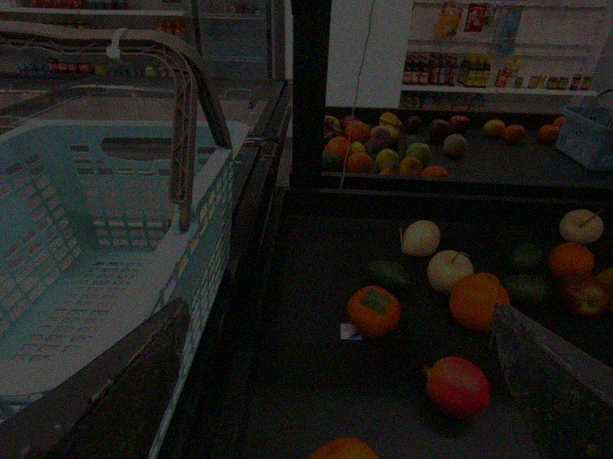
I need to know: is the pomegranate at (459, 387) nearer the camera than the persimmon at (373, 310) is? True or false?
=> True.
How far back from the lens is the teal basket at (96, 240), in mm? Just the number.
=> 538
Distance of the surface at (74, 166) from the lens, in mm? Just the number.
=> 492
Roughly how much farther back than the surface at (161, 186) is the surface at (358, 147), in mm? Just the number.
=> 804
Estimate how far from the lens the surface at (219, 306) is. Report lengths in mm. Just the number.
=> 469
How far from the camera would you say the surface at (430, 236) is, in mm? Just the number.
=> 811
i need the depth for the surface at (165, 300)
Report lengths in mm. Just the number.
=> 271
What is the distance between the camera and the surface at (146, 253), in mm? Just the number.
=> 543
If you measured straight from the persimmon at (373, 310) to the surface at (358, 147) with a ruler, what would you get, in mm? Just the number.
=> 816
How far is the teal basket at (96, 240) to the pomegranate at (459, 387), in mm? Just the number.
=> 530
